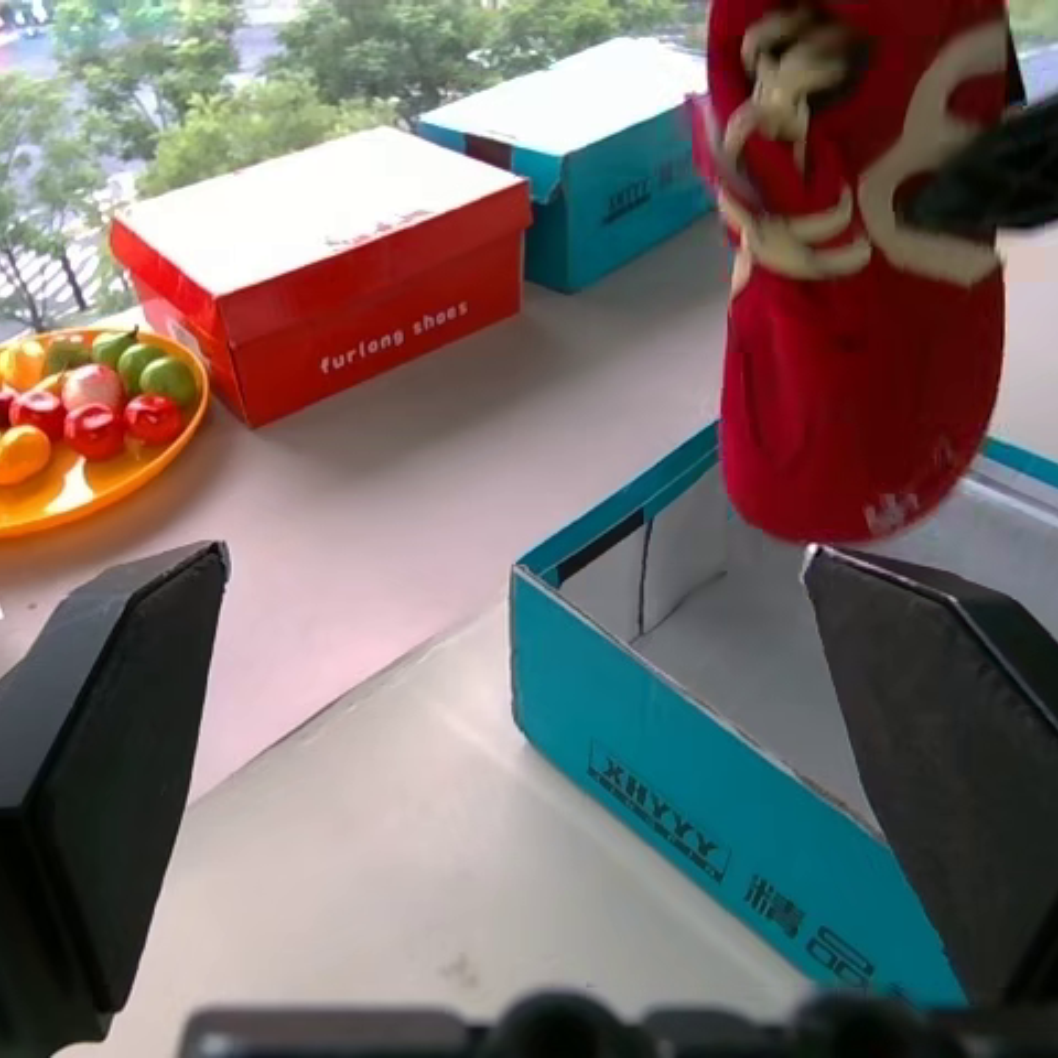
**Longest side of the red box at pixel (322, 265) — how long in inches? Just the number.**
8.7

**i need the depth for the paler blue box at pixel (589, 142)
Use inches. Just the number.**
20.0

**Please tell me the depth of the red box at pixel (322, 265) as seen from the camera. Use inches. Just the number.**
17.5

